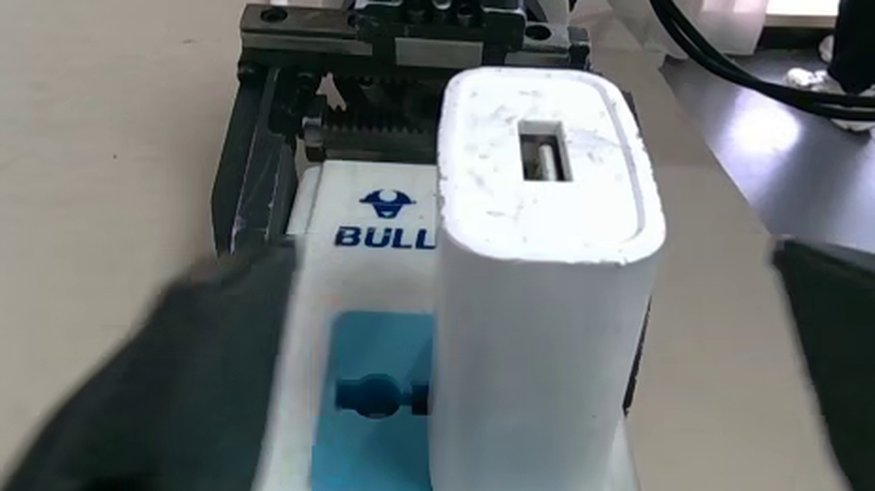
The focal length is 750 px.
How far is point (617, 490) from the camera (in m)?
0.109
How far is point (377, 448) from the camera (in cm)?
11.0
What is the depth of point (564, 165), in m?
0.094
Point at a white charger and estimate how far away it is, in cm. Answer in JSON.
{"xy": [539, 299], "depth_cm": 8.1}
